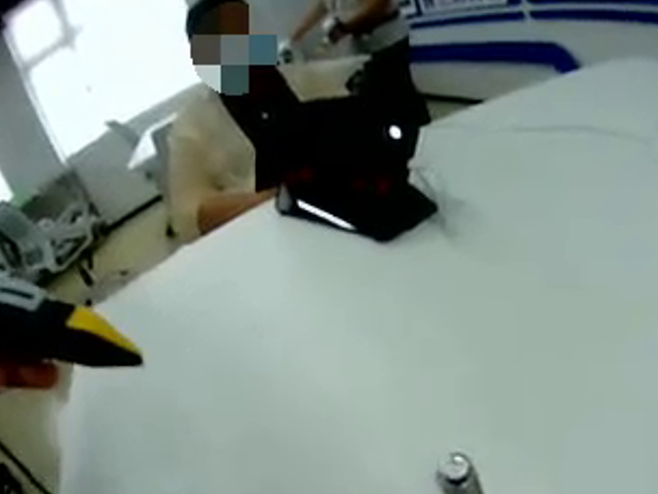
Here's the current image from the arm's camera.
Between the spot at 527,35 and the spot at 130,202, how far is it? [cm] 362.4
Range to the spot at 156,488? [cm] 26.6
Distance of the spot at 182,176 from camera < 40 centimeters? True or false? False.
